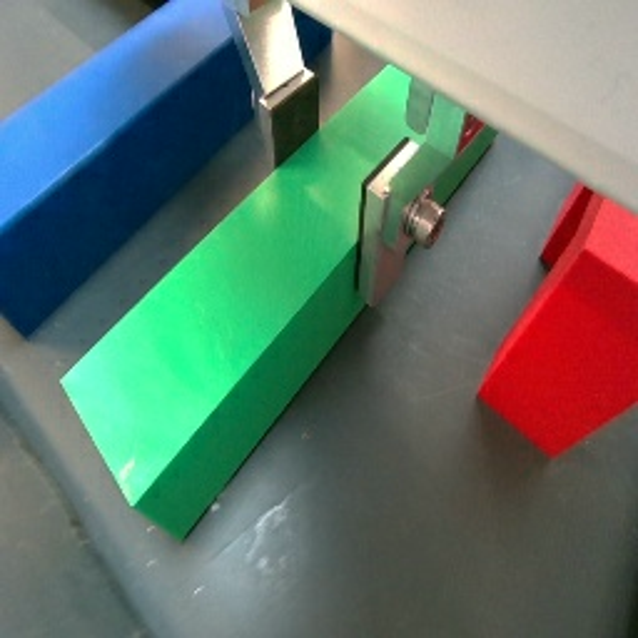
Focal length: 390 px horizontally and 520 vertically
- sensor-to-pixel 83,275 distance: 6.4 inches
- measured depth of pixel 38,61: 8.8 inches
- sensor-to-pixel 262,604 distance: 4.7 inches
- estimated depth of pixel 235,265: 5.4 inches
